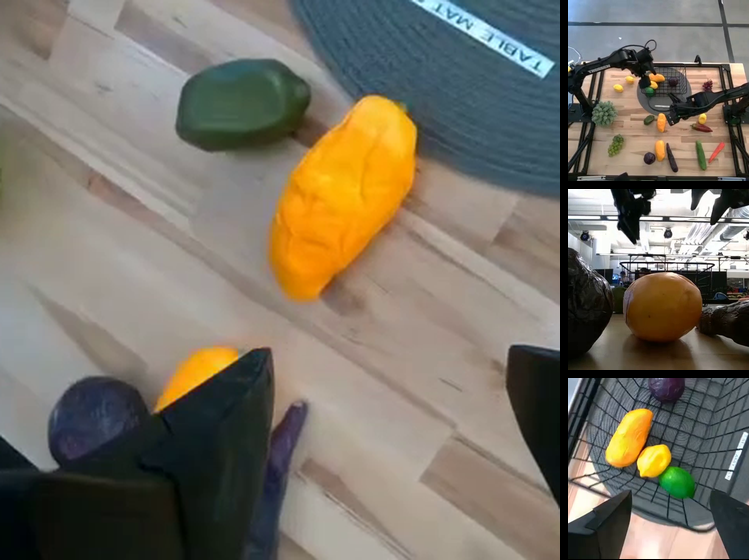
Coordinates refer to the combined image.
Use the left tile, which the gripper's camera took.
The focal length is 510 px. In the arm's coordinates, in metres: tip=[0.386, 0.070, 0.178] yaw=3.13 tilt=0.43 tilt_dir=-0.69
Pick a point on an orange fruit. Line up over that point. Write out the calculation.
Orange fruit: at (341, 196)
Spot straight below the gripper: (477, 285)
Error right in the image ≈ -0.063 m
Error up in the image ≈ 0.046 m
Image right, in the arm's axes = (cos(yaw), sin(yaw)) = (cos(3.13), sin(3.13)) = (-1.000, 0.012)
Image up, in the arm's axes = (-sin(yaw), cos(yaw)) = (-0.012, -1.000)
Move = error right · image right + error up · image up = -0.063 · (-1.000, 0.012) + 0.046 · (-0.012, -1.000) = (0.062, -0.047) m
New position = tip + move = (0.386, 0.070) + (0.062, -0.047) = (0.448, 0.023) m
Length of the move = √(0.062² + (-0.047)²) = 0.078 m
Already lined up (within 0.02 m)? 0.078 ≥ 0.02, so no
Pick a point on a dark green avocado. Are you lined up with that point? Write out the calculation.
Dark green avocado: at (241, 103)
Spot straight below the gripper: (477, 285)
Error right in the image ≈ -0.119 m
Error up in the image ≈ 0.097 m
Image right, in the arm's axes = (cos(yaw), sin(yaw)) = (cos(3.13), sin(3.13)) = (-1.000, 0.012)
Image up, in the arm's axes = (-sin(yaw), cos(yaw)) = (-0.012, -1.000)
Move = error right · image right + error up · image up = -0.119 · (-1.000, 0.012) + 0.097 · (-0.012, -1.000) = (0.118, -0.098) m
New position = tip + move = (0.386, 0.070) + (0.118, -0.098) = (0.504, -0.028) m
Length of the move = √(0.118² + (-0.098)²) = 0.153 m
Lined up (within 0.02 m)? 0.153 ≥ 0.02, so no
